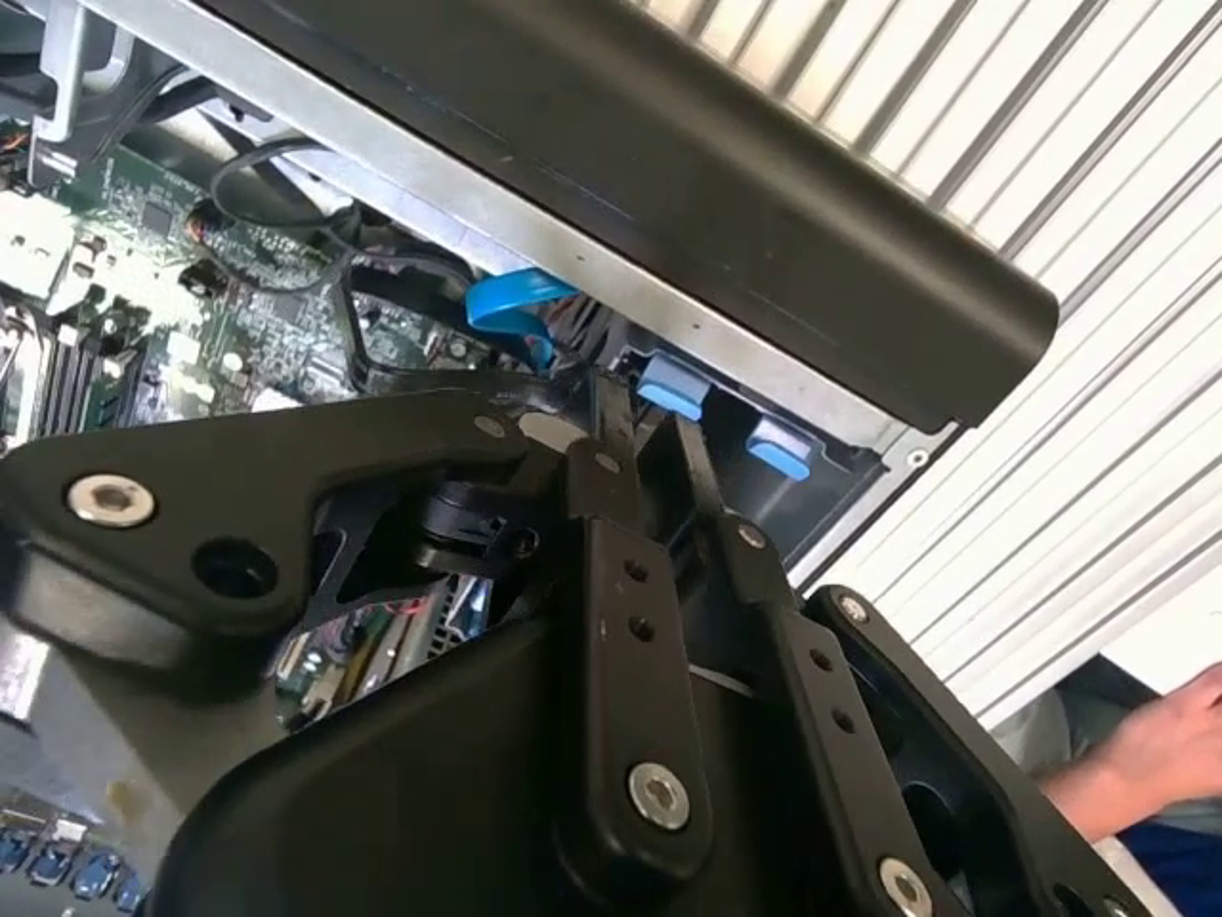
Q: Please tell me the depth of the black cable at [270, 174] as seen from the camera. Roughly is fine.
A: The black cable at [270, 174] is at a depth of 12 inches.
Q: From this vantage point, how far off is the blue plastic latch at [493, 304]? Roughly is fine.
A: Looking through the camera, the blue plastic latch at [493, 304] is about 7 inches away.
